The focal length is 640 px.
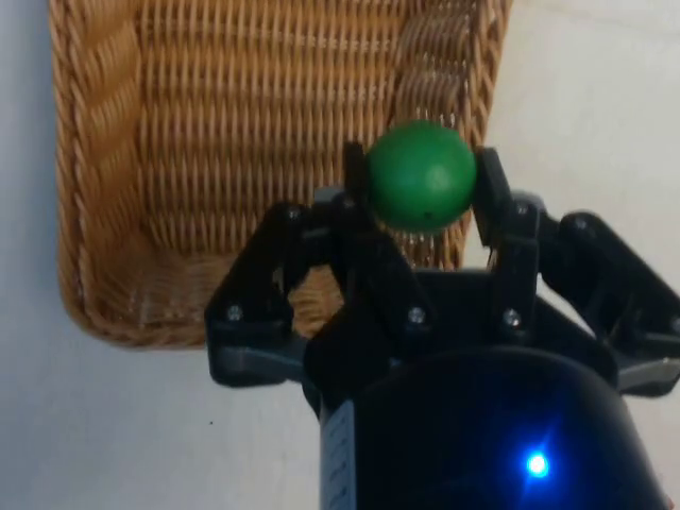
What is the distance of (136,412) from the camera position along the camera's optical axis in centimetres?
40.0

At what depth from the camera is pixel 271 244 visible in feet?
0.567

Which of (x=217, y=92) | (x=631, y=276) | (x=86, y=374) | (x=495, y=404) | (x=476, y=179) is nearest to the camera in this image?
(x=495, y=404)

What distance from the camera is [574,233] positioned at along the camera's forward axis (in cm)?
18.1

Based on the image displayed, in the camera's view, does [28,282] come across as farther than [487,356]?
Yes

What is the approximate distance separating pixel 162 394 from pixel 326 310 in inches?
5.28

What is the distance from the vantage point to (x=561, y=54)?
0.356 meters

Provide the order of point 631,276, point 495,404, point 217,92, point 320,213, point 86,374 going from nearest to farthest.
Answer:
point 495,404 → point 631,276 → point 320,213 → point 217,92 → point 86,374

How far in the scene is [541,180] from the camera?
15.18 inches

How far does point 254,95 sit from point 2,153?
12.8 centimetres

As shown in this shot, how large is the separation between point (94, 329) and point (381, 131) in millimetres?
173

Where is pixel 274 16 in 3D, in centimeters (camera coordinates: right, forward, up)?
(-3.2, 31.0, 11.9)

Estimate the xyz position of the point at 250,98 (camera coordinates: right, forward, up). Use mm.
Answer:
(-46, 322, 84)

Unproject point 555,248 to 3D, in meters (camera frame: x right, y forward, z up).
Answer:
(0.062, 0.188, 0.005)

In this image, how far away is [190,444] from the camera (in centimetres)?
41.7

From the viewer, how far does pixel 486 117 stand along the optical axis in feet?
0.989

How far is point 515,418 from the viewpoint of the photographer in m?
0.109

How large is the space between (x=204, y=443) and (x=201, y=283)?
13.8 centimetres

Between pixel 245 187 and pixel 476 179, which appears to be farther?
pixel 245 187

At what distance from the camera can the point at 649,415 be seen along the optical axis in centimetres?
48.6

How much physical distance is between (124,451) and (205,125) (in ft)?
0.711

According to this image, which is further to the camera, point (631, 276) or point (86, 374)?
point (86, 374)

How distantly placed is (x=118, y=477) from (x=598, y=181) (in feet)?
1.156
